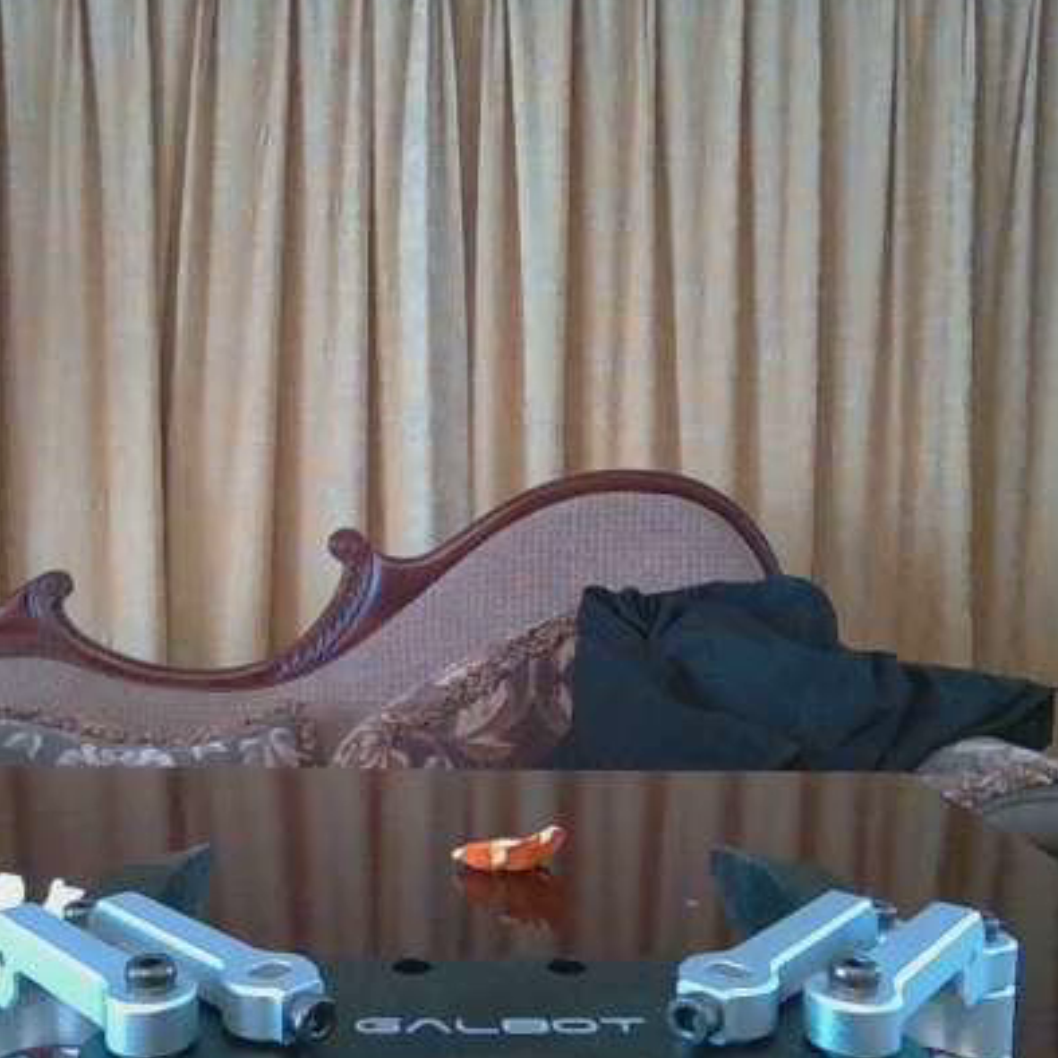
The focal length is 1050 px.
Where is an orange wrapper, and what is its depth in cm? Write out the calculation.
Location: (506, 852)
Opposite edges: (462, 864), (565, 843)
Size in the image = √((565 - 462)² + (864 - 843)²) = 105 px
True size ≈ 5.5 cm
Depth = focal length · true size / size in the image = 1050 · 5.5 / 105 = 55.0 cm
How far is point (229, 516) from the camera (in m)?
2.434
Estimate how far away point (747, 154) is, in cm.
236.0
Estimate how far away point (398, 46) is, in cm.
232.0
